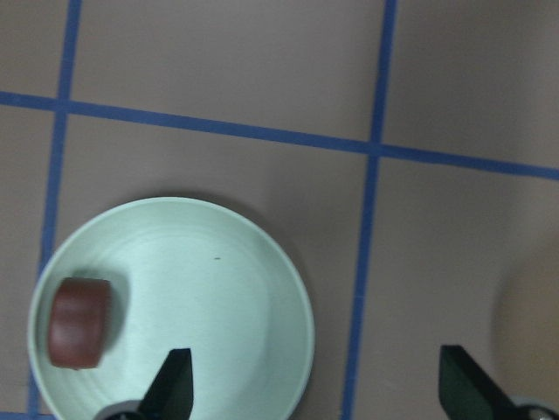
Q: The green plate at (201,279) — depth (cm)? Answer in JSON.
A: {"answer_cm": 31}
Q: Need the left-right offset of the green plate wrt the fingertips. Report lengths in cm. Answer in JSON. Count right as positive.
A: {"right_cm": -7}
